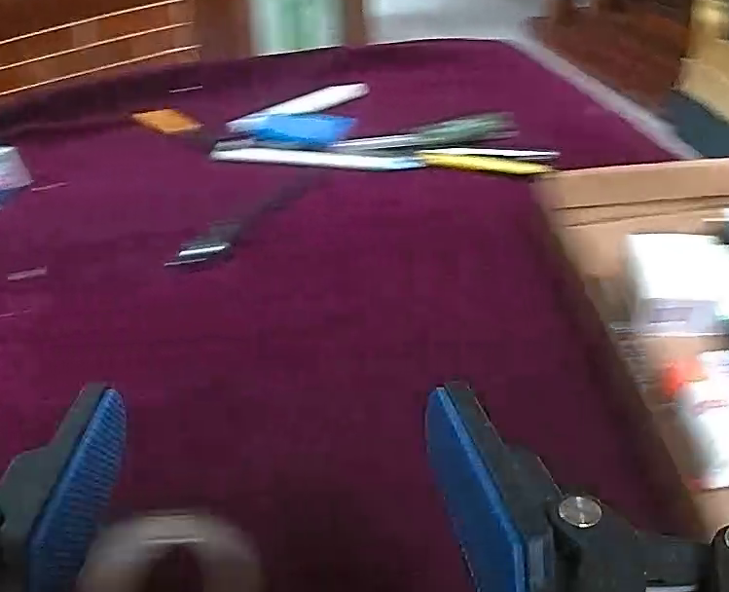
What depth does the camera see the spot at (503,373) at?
Somewhere near 0.292 m.
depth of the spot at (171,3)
Maybe 1.020 m.
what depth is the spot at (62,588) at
I'd estimate 0.071 m.
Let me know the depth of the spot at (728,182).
0.369 m from the camera.
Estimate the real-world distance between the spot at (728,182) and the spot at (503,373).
Around 0.237 m.
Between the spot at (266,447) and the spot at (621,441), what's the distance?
That's roughly 0.163 m.
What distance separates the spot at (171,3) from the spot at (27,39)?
Somewhere around 0.292 m.
